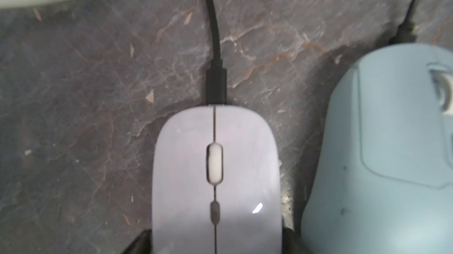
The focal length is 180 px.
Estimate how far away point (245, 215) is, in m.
0.08
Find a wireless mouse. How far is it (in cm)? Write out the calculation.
Position in the image: (217, 214)
Edge pixels: (152, 205), (280, 205)
Size in pixels = 280 - 152 = 128 px
Real size ≈ 5.6 cm
Distance from the camera = focal length * real size / size in pixels = 180 * 5.6 / 128 = 7.9 cm
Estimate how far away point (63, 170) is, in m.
0.10
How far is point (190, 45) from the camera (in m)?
0.09
